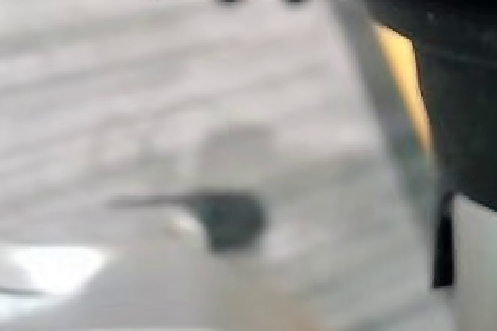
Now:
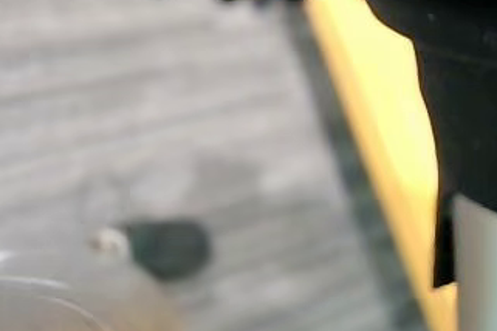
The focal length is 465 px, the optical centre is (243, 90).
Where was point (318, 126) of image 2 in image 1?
[364, 95]
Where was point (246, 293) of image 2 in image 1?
[301, 256]
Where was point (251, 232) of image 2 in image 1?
[302, 200]
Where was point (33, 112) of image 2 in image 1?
[88, 88]
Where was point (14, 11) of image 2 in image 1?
out of view
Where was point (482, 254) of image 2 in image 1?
on the gripper
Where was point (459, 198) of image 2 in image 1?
on the gripper
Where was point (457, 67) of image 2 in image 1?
on the gripper
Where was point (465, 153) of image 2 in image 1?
on the gripper
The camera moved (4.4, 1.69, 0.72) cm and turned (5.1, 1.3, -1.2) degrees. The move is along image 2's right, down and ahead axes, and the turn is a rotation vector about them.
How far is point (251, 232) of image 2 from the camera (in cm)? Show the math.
In image 1: (302, 200)
Lens distortion: small
With the camera's turn undone = (302, 200) rotated by (-5.1, -1.3, 1.2) degrees = (290, 246)
Disparity in x = 290 − 251 = 39 px
Pixels from centre = 290 − 243 = 47 px
Depth = (focal length × move right − pixels from centre × move ahead) ÷ disparity = (465 × 4.4 − 47 × 0.72) ÷ 39 = (2046 − 33.84) ÷ 39 = 2012.16 ÷ 39 = 51.6 cm
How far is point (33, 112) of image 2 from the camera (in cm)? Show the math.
In image 1: (88, 88)
Lens distortion: small
With the camera's turn undone = (88, 88) rotated by (-5.1, -1.3, 1.2) degrees = (75, 126)
Disparity in x = 75 − 33 = 42 px
Pixels from centre = 75 − 243 = -168 px
Depth = (focal length × move right − pixels from centre × move ahead) ÷ disparity = (465 × 4.4 − (-168) × 0.72) ÷ 42 = (2046 − (-120.96)) ÷ 42 = 2166.96 ÷ 42 = 51.6 cm
